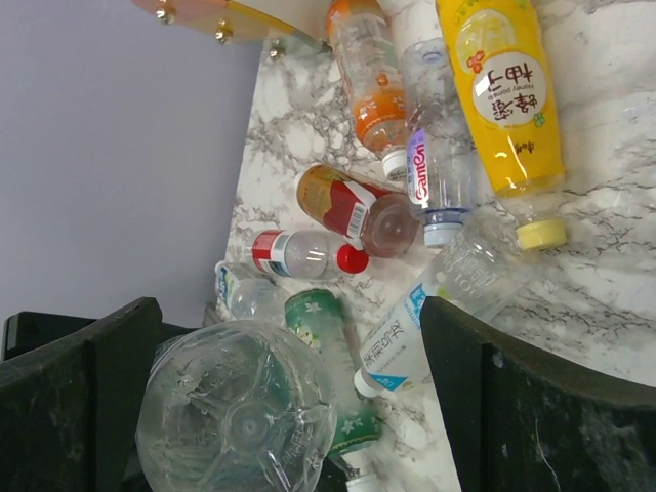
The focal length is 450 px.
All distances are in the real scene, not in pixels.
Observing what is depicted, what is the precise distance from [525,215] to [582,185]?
0.149ft

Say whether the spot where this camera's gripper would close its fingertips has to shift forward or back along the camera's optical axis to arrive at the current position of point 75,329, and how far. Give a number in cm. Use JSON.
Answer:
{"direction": "forward", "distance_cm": 11.1}

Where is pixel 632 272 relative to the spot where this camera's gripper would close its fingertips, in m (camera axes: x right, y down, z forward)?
(0.211, -0.002, 0.145)

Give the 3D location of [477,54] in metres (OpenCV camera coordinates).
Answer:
(0.107, -0.138, 0.325)

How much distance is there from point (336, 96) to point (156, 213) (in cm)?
41.2

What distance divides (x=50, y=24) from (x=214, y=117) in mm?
282

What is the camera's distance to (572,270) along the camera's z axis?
0.324 metres

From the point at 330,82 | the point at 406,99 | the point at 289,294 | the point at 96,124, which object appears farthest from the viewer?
the point at 96,124

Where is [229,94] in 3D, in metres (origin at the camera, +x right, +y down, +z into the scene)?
(-0.184, -0.279, 0.814)

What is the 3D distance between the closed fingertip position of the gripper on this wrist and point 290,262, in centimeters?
38.9

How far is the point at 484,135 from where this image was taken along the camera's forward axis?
32.9 cm

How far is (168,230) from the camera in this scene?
2.685 ft

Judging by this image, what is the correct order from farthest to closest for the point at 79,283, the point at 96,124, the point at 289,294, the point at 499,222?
the point at 79,283 → the point at 96,124 → the point at 289,294 → the point at 499,222

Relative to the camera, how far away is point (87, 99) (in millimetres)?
693

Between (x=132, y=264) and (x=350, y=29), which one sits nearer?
(x=350, y=29)

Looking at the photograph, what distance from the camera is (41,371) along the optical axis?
0.082 meters

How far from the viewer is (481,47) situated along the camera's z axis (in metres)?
0.324

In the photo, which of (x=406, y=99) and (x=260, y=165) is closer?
(x=406, y=99)

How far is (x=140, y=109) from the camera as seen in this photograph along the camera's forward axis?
740 millimetres

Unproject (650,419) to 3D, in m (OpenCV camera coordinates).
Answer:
(0.037, 0.020, 0.051)

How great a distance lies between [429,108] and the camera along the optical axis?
38.0 cm

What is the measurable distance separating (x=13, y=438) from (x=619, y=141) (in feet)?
1.173

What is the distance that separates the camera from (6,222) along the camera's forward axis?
67.5cm

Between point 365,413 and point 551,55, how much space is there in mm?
361

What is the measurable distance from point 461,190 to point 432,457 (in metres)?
0.247

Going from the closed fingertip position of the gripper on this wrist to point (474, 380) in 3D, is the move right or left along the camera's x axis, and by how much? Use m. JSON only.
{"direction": "right", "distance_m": 0.047}

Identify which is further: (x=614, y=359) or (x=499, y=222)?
(x=499, y=222)
